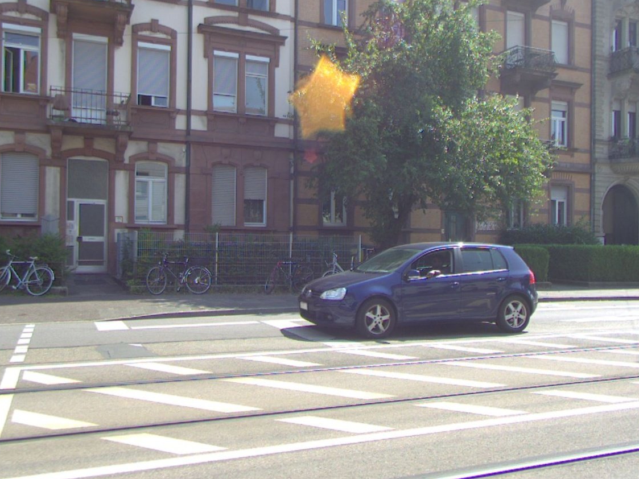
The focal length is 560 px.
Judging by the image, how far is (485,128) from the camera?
15594 mm

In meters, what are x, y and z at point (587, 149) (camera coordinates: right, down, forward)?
(12.13, -3.96, 27.07)

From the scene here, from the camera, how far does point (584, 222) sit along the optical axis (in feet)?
89.0

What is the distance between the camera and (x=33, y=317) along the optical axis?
10223mm

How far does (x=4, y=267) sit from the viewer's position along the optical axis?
513 inches

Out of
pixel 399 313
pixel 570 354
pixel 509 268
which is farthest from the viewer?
pixel 509 268

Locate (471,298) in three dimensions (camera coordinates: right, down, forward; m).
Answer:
(2.45, 0.93, 9.51)

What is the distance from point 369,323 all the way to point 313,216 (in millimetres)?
11189

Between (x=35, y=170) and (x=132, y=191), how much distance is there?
3.02m

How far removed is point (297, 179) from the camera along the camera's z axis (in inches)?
807

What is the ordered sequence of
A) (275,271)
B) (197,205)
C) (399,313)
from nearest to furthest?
(399,313) < (275,271) < (197,205)

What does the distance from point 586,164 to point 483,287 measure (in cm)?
2031

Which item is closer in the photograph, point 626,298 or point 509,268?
point 509,268

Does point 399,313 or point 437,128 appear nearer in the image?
point 399,313

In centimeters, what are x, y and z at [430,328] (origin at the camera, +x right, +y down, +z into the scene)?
(183, 143, 968)

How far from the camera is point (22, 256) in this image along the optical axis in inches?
522

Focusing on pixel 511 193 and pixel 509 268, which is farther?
pixel 511 193

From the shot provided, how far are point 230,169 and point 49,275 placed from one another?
785 cm

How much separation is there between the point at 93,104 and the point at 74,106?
23.0 inches

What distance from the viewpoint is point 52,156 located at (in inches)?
655

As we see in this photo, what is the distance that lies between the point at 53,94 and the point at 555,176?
21.1 m

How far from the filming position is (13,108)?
52.9 feet

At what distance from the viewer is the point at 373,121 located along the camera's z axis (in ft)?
49.6
